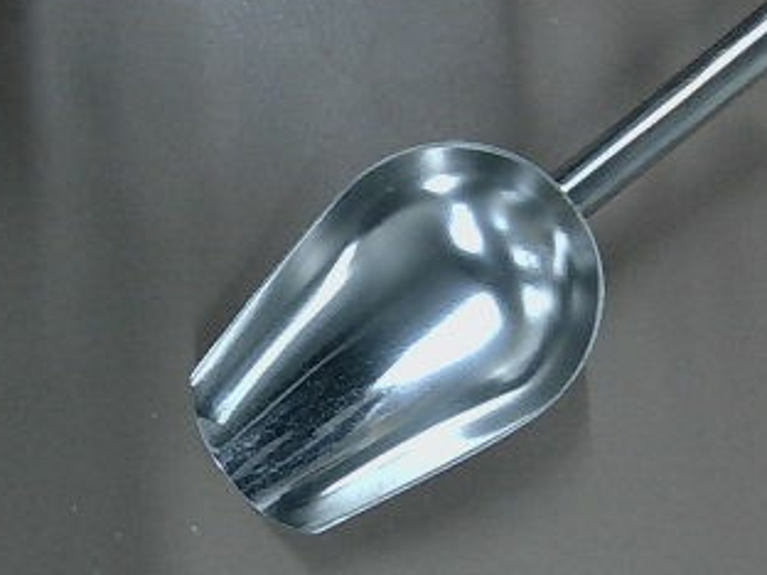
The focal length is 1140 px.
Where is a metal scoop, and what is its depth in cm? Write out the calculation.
Pixel: (426, 318)
Opposite edges: (423, 145), (599, 321)
Size in the image = sqrt((599 - 423)^2 + (321 - 145)^2) = 249 px
Actual size: about 8.1 cm
Depth = focal length * actual size / size in the image = 1140 * 8.1 / 249 = 37.1 cm
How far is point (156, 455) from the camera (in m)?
0.409
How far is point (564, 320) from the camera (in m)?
0.373
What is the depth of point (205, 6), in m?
0.420
